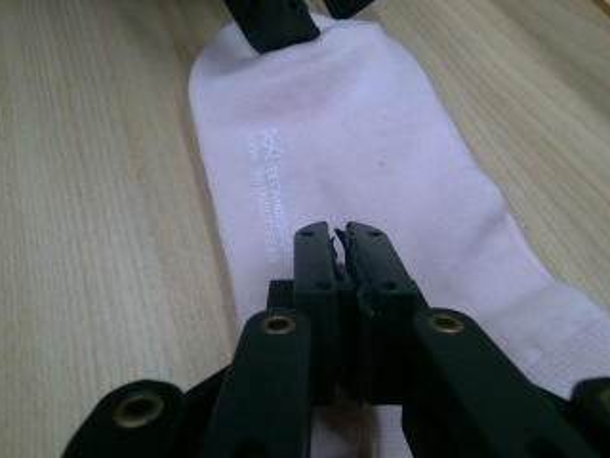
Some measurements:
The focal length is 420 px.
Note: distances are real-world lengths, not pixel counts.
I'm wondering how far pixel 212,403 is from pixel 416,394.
1.2in
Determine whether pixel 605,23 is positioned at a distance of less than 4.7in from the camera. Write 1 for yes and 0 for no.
0
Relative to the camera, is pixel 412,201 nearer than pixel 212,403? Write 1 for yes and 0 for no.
0
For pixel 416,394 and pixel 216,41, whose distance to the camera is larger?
pixel 216,41
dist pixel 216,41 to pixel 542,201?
4.9in
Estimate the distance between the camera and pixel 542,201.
5.1in
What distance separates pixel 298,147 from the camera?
4.8in
